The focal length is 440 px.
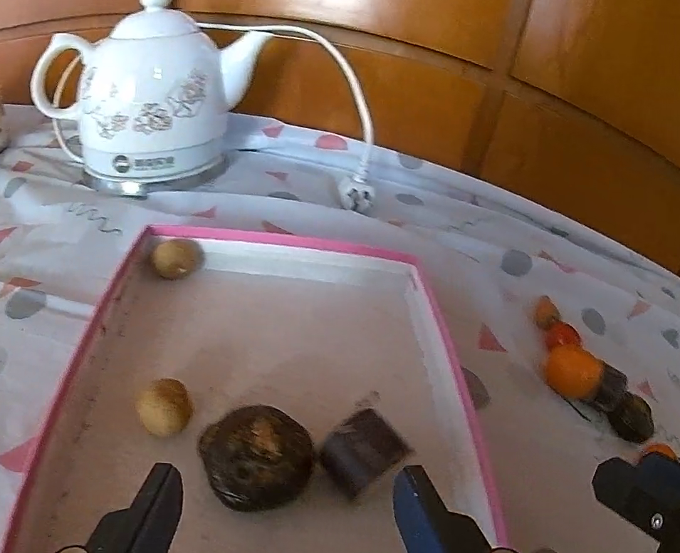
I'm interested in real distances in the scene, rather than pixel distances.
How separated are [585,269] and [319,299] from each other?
341mm

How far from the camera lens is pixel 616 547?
180 millimetres

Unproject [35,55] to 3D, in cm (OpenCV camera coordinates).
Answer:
(-41.6, -34.8, 46.4)

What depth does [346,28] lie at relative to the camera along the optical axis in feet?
1.46

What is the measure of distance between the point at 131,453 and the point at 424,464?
141 mm

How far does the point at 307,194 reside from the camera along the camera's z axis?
0.42 metres

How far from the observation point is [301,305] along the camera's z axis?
0.28 metres

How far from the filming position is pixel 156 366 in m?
0.21

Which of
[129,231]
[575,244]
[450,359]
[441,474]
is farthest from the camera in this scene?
[575,244]

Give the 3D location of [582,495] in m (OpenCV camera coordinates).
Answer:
(0.150, 0.120, 0.207)

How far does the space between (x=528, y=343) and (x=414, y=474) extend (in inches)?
9.86

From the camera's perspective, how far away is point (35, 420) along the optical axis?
0.17 m

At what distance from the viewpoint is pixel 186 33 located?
13.27 inches

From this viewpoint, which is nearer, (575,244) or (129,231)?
(129,231)

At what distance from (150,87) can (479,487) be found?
369 mm

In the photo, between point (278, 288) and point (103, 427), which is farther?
point (278, 288)

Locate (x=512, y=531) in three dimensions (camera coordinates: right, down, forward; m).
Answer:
(0.091, 0.121, 0.179)

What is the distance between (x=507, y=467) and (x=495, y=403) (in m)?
0.05

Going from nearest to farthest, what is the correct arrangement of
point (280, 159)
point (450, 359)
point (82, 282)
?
point (450, 359), point (82, 282), point (280, 159)

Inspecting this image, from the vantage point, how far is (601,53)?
0.40 meters

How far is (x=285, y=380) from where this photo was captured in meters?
0.22

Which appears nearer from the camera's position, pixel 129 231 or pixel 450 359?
pixel 450 359

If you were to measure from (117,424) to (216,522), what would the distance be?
6.8 cm
